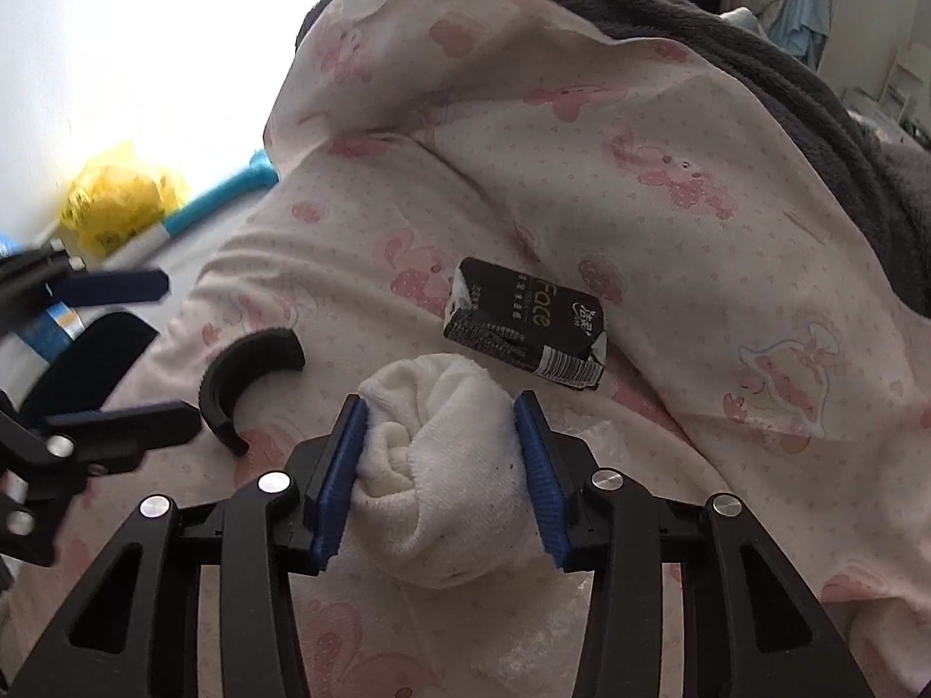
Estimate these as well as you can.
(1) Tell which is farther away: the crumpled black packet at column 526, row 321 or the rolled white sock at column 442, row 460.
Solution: crumpled black packet
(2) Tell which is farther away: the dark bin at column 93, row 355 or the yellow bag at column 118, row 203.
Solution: yellow bag
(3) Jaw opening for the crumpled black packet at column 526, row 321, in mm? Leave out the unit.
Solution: 71
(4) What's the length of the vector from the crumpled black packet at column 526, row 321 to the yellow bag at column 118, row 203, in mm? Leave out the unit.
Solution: 962
